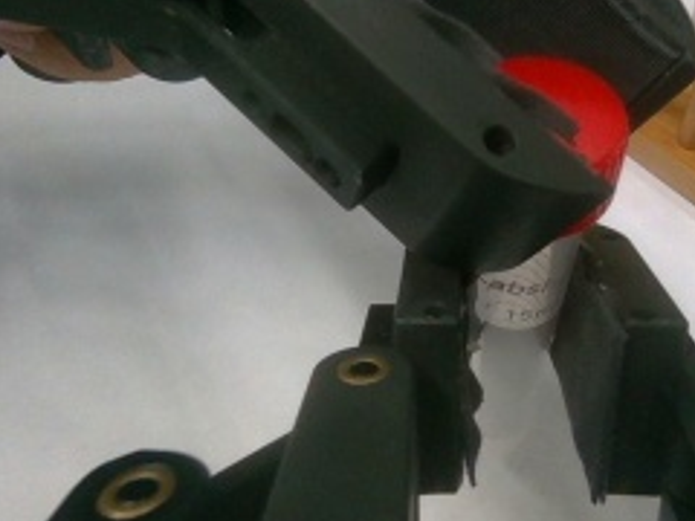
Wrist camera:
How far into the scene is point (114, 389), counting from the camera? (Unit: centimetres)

Approx. 22.9 cm

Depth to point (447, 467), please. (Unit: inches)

Approx. 3.3 in

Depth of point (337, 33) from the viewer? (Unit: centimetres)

Approx. 8.2 cm

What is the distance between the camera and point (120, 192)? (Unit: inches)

Approx. 11.3 in

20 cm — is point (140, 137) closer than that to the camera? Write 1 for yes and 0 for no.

0

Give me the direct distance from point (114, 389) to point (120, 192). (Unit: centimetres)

Approx. 9.6 cm

